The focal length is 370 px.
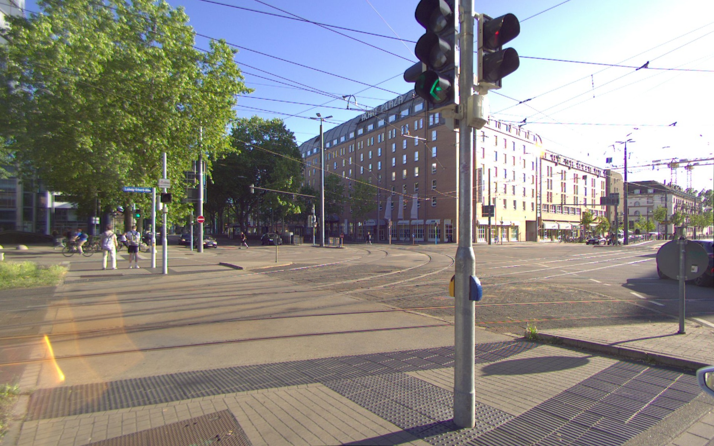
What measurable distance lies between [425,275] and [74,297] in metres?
10.2

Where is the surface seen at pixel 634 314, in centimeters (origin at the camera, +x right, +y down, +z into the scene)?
(534, 166, 710)

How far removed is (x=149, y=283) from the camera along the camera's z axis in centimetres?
1122

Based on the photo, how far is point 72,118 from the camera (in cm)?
2257

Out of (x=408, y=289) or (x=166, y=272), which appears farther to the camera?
(x=166, y=272)

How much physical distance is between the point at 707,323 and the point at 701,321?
1.13 metres

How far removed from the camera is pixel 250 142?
191 ft

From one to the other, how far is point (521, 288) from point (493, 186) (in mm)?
61375

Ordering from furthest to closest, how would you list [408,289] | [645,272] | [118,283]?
[645,272], [118,283], [408,289]

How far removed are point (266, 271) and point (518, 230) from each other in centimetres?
6874

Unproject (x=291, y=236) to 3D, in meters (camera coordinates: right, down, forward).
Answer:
(-8.82, 1.34, 47.19)

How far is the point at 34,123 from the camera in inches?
923

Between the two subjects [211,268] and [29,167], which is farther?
[29,167]

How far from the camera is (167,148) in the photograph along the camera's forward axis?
93.0ft

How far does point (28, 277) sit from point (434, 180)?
57193mm

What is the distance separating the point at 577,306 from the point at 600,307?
416 mm

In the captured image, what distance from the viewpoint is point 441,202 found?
61764 mm

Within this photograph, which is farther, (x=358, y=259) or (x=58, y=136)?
(x=58, y=136)

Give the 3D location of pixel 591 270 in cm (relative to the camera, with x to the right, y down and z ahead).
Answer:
(954, 176, 1504)

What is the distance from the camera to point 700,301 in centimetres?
846

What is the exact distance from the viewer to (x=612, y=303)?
8.41 metres

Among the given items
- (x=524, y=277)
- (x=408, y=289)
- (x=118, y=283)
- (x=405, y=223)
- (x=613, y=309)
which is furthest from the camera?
(x=405, y=223)

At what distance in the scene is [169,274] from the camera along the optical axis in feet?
43.8
